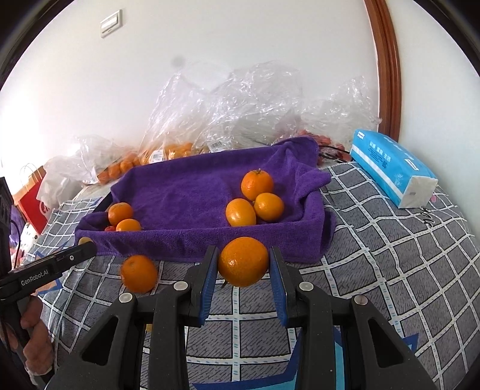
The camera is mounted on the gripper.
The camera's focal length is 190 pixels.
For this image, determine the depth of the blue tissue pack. 22.0 centimeters
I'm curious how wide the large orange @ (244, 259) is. 3.2 centimeters
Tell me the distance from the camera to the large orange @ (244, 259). 10.3 centimeters
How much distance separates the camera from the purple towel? 27.6 centimeters
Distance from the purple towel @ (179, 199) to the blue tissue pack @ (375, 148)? 31.6 centimeters
